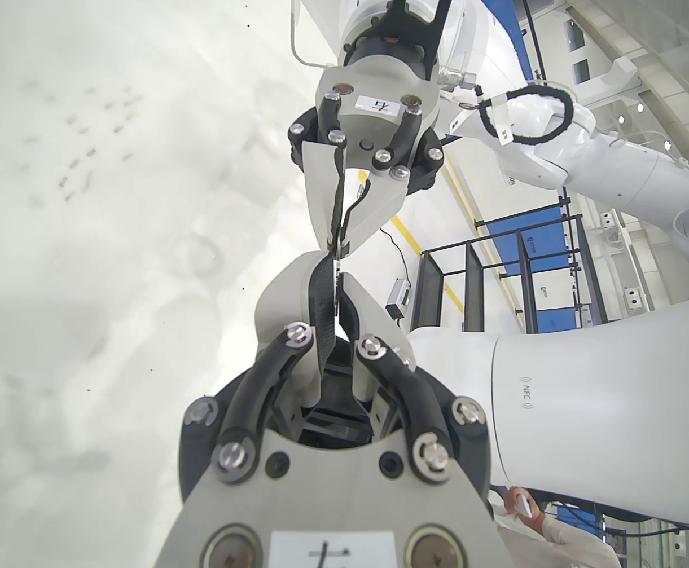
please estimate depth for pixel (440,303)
~222.4 centimetres.
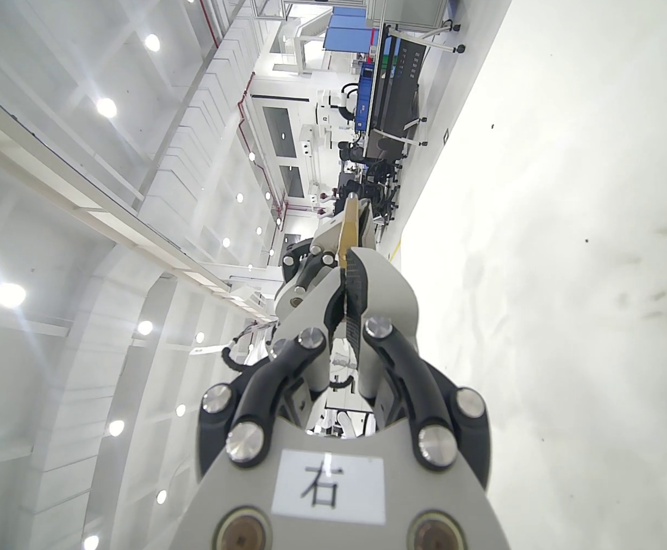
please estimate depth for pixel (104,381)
~300.2 centimetres.
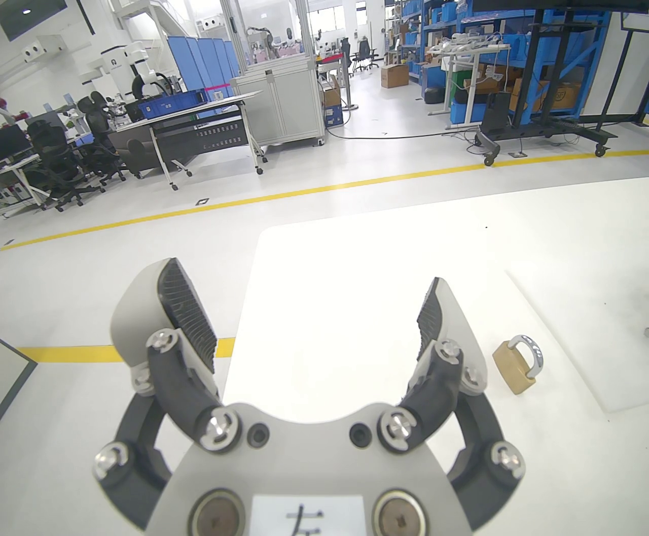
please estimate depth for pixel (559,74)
~173.5 centimetres.
